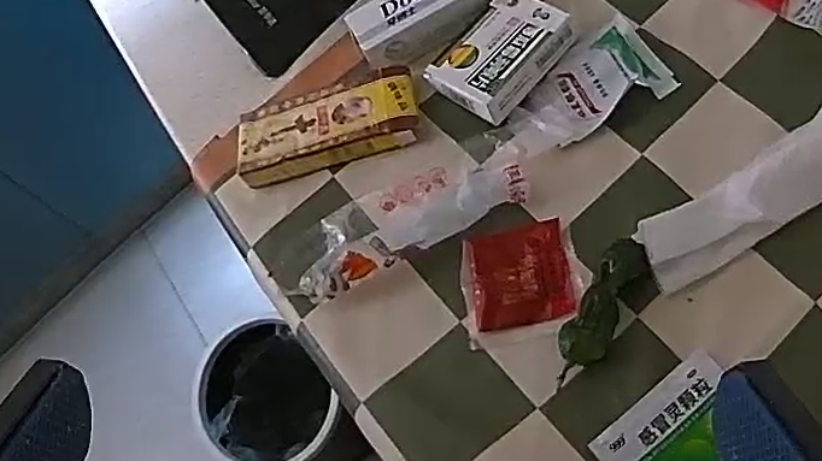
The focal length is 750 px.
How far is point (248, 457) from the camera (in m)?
1.035
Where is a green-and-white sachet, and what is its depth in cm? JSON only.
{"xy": [662, 439], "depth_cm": 37.8}
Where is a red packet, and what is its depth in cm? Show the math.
Pixel: (516, 276)
Edge pixels: (462, 289), (579, 265)
Span in pixels = sqrt((579 - 462)^2 + (289 - 265)^2) = 119 px
Actual span: about 7.5 cm
Distance = focal length * actual span / span in pixels = 750 * 7.5 / 119 = 47.3 cm
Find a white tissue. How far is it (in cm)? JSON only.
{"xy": [768, 201], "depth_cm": 41.0}
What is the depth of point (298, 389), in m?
1.159
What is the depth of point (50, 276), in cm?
154.0
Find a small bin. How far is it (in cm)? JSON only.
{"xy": [271, 399], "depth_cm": 115.3}
